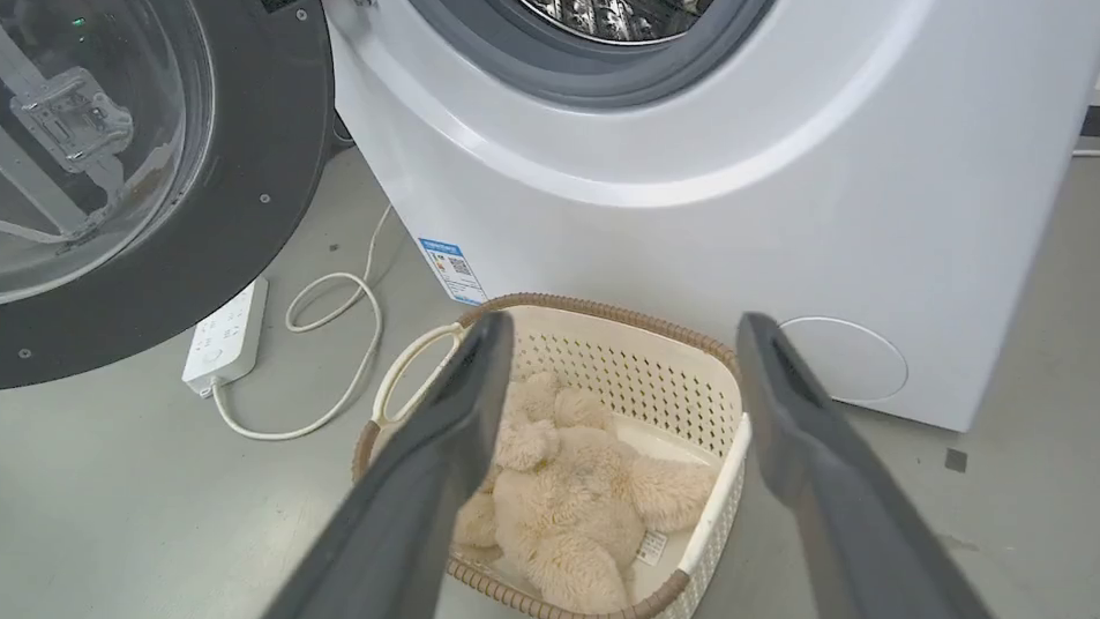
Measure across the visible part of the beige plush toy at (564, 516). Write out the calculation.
Actual size: about 12.6 cm
Edges: (527, 577), (613, 437)
Apparent size = sqrt((613 - 527)^2 + (577 - 437)^2) = 164 px
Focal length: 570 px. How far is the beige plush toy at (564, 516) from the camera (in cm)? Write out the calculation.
Depth = focal length * actual size / apparent size = 570 * 12.6 / 164 = 43.8 cm
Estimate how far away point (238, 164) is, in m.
0.454
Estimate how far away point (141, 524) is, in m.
0.673
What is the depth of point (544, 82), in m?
0.453
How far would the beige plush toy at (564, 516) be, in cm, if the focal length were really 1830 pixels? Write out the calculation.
Depth = focal length * actual size / apparent size = 1830 * 12.6 / 164 = 140.6 cm
